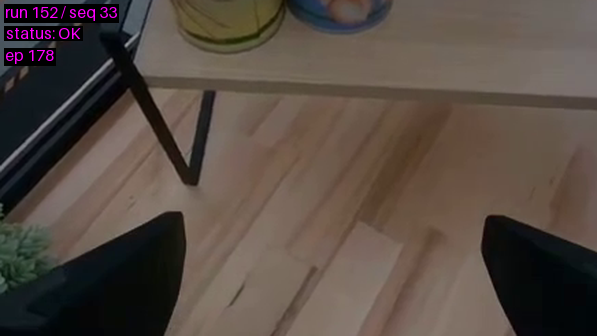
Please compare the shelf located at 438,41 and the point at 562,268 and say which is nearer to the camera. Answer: the point at 562,268
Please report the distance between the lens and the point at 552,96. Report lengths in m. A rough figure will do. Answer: 0.24 meters
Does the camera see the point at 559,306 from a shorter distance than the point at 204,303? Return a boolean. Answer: true
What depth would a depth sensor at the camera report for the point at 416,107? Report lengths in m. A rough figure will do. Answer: 0.41 meters
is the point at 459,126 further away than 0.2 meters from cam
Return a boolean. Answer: true
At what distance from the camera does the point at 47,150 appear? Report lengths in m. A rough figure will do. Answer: 0.38 meters
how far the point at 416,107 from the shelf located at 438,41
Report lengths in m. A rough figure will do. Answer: 0.16 meters
